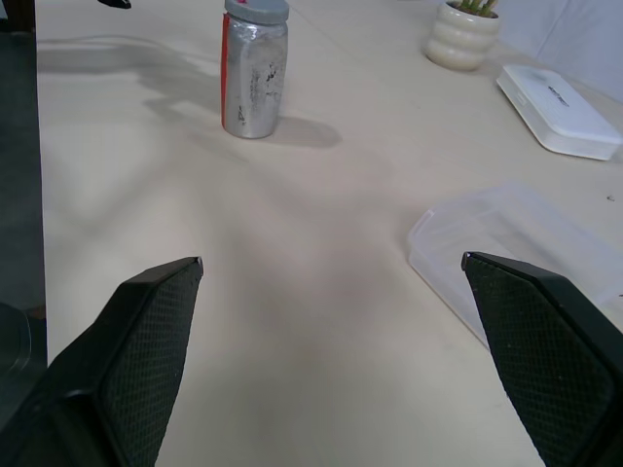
> Pick the nearer of the box at (507, 242) and point (522, 102).
box at (507, 242)
> What depth does the camera see the jar at (253, 78) at (cm)? Just the number.
31.3
> Say the depth of point (370, 253). I need it in cm. Just the number.
27.1
> If you measured from the camera, how much farther would point (560, 261) be than point (576, 310) (cm)? Just the number.
22.9
> Camera-to-point (306, 206) range (cm)? Just the number.
29.9
> Between point (573, 415) and point (505, 274), which is at greater depth?
point (505, 274)
